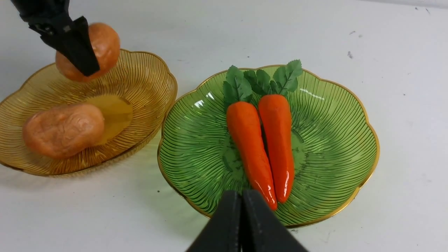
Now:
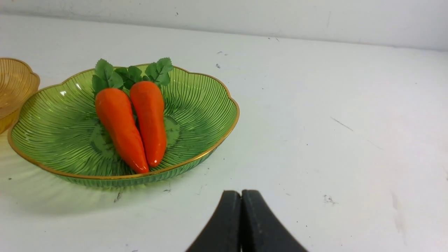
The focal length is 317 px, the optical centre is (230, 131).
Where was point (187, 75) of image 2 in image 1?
[318, 81]
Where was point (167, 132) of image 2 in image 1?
[293, 152]
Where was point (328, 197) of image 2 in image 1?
out of view
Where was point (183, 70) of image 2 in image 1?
[313, 76]
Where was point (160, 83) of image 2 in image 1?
[287, 90]
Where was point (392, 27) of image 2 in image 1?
out of view
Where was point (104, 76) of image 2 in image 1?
[234, 83]
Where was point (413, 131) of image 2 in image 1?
out of view
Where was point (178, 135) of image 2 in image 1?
[305, 158]
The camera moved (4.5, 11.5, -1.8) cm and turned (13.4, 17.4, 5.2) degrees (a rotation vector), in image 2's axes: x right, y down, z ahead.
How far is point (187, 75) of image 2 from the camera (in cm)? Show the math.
In image 1: (318, 81)
Lens distortion: small
Corrected for the turn = (318, 81) rotated by (-13.4, -17.4, -5.2) degrees = (218, 153)
Disparity in y = 153 - 75 = 78 px
Pixels from centre = 153 - 131 = 22 px
Depth = (focal length × move down - pixels from centre × move ahead) / disparity = (317 × 11.5 - 22 × (-1.8)) / 78 = (3645.5 - (-39.6)) / 78 = 3685.1 / 78 = 47.2 cm
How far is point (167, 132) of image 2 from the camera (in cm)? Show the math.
In image 1: (293, 152)
Lens distortion: small
Corrected for the turn = (293, 152) rotated by (-13.4, -17.4, -5.2) degrees = (201, 227)
Disparity in y = 227 - 132 = 95 px
Pixels from centre = 227 - 131 = 96 px
Depth = (focal length × move down - pixels from centre × move ahead) / disparity = (317 × 11.5 - 96 × (-1.8)) / 95 = (3645.5 - (-172.8)) / 95 = 3818.3 / 95 = 40.2 cm
